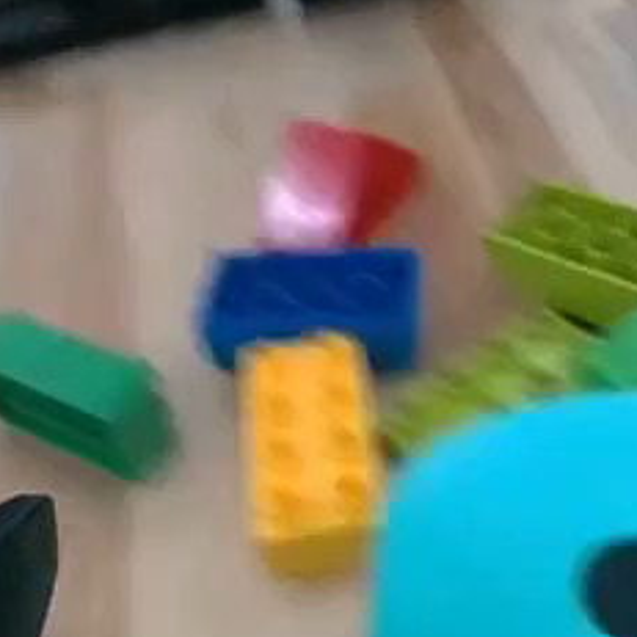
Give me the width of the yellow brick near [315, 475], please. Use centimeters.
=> 3.3 cm.
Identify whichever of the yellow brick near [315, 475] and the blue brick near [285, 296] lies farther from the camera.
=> The blue brick.
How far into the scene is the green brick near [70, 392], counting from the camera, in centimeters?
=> 24.3 cm.
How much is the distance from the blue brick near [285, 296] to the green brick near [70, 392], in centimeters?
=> 6.9 cm.
